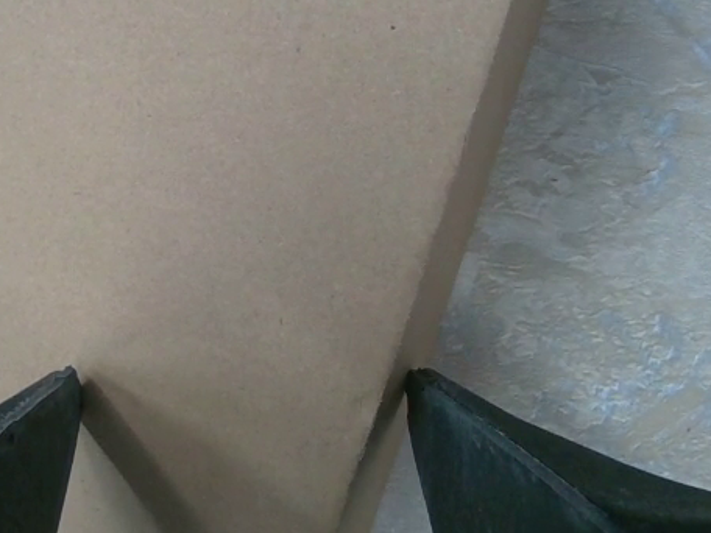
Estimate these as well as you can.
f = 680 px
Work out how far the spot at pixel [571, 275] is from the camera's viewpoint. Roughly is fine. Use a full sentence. The spot at pixel [571, 275] lies at roughly 7 inches from the camera.
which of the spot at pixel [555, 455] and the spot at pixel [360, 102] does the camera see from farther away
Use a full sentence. Looking at the spot at pixel [555, 455] and the spot at pixel [360, 102], the one further back is the spot at pixel [360, 102].
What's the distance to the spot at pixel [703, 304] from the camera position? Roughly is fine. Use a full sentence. Along the camera's viewing axis, the spot at pixel [703, 304] is 7 inches out.
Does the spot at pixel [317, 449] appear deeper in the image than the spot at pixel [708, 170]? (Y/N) N.
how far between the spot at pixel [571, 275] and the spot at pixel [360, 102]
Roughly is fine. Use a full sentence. From the spot at pixel [571, 275] to the spot at pixel [360, 102] it is 3 inches.
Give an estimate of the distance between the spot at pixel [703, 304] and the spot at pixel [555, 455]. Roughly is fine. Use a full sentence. The 3D distance between the spot at pixel [703, 304] and the spot at pixel [555, 455] comes to 4 inches.
